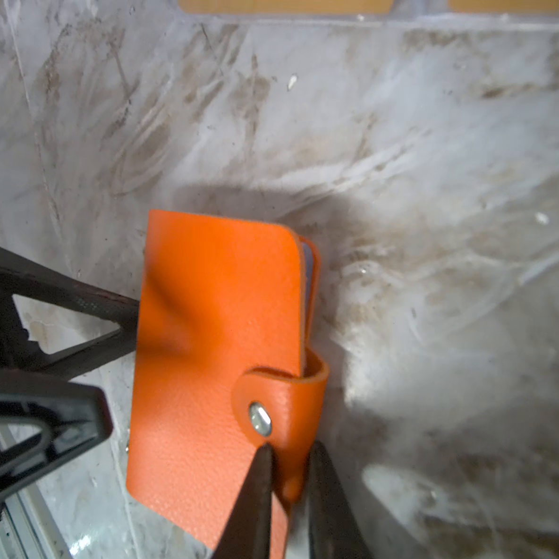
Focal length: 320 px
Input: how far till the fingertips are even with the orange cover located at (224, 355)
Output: About 1.5 cm, forward only.
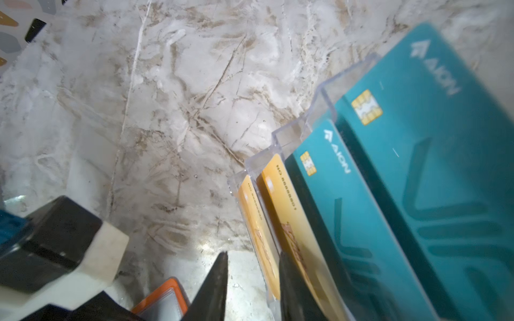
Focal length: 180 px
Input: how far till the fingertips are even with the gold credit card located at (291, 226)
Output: About 1.4 cm, forward only.
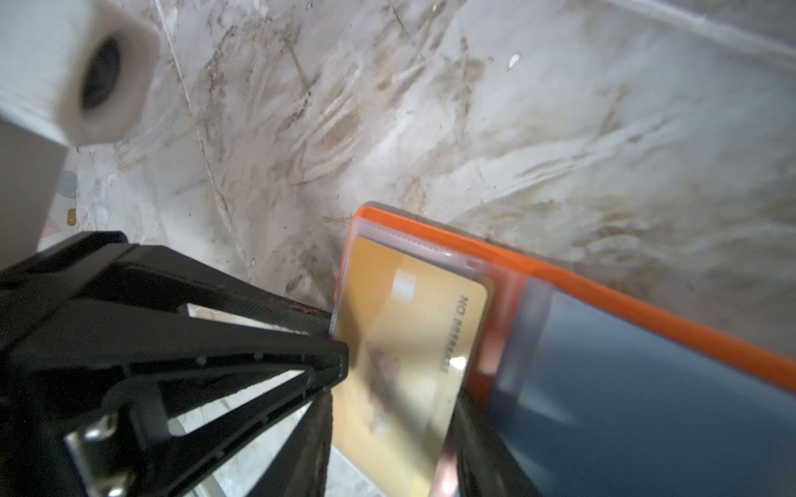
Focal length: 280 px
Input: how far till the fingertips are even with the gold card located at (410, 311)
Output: About 1.5 cm, forward only.
